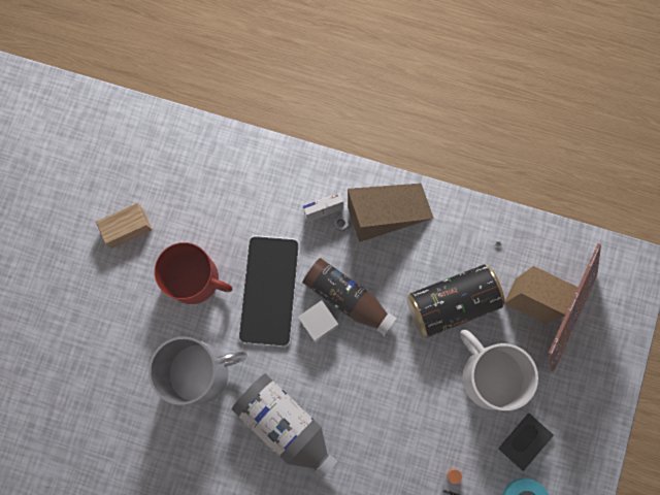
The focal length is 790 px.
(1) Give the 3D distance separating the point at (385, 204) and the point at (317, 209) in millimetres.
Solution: 97
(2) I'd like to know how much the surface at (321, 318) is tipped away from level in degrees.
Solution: 0
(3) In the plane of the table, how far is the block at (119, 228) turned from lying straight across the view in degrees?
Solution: 25
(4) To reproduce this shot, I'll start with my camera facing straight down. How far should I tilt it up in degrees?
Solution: 11
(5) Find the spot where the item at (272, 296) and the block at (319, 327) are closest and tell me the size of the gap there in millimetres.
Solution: 8
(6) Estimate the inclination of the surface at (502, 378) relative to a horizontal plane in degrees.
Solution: 0
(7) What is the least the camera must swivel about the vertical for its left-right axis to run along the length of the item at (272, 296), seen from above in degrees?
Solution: 85
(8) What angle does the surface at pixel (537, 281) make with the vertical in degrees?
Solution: 90
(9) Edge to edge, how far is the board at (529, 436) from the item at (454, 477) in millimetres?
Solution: 63
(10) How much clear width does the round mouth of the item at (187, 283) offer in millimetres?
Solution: 76
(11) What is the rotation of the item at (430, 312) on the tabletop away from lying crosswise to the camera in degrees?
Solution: 21
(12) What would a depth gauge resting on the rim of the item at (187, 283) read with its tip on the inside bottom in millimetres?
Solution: 67
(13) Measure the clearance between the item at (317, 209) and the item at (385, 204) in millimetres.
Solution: 6
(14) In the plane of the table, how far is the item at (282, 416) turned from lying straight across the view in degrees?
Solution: 43
